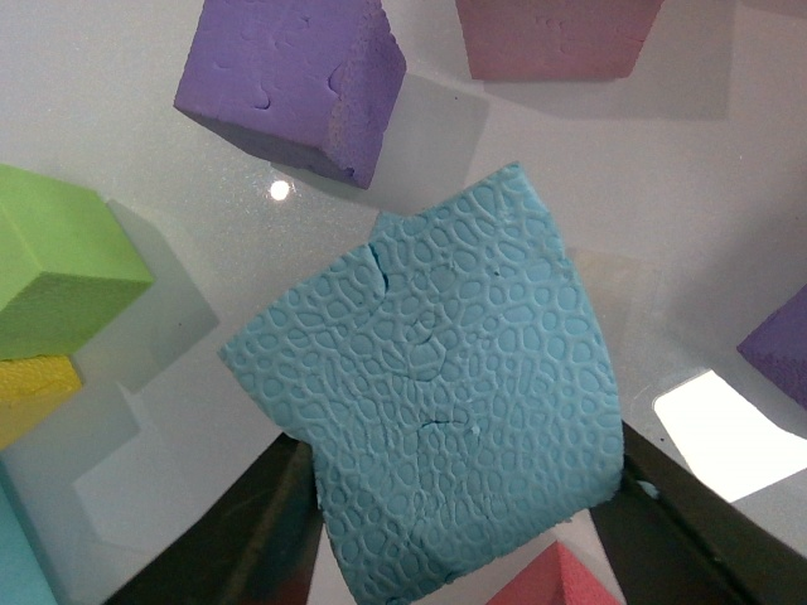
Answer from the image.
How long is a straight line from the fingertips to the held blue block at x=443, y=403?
Looks like 0.021 m.
